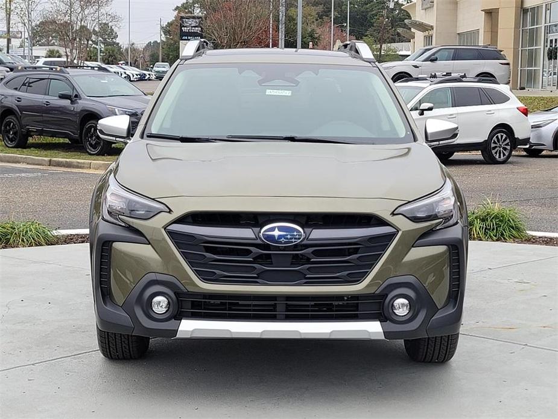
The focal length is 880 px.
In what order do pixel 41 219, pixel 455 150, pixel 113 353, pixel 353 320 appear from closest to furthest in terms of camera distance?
pixel 353 320 → pixel 113 353 → pixel 41 219 → pixel 455 150

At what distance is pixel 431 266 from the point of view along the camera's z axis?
4254 mm

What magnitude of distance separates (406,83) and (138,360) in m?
13.9

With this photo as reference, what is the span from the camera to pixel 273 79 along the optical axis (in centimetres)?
570

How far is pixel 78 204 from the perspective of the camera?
38.4 ft

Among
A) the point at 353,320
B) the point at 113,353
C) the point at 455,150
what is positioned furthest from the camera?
the point at 455,150

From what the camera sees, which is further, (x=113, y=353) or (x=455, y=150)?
(x=455, y=150)

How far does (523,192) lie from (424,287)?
9476 mm

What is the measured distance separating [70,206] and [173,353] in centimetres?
667

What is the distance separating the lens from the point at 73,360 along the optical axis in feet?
16.7

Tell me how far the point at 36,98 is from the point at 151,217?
15621 mm

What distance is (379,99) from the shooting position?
5.65 meters

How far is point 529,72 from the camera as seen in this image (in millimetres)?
44188

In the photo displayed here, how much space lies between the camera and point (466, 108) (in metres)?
17.2

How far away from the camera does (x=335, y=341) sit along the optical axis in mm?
5574

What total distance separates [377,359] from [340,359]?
0.72 ft

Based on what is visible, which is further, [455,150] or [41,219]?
[455,150]

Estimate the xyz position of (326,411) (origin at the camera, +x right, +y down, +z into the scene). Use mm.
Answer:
(233, 986, 4312)

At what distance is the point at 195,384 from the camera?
470 centimetres

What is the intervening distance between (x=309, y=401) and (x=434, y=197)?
120cm

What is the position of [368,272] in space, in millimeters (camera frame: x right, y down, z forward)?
(427, 299, 4191)

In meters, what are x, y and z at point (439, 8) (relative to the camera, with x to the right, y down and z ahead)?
(10.46, -13.12, 57.56)

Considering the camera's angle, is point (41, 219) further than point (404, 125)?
Yes
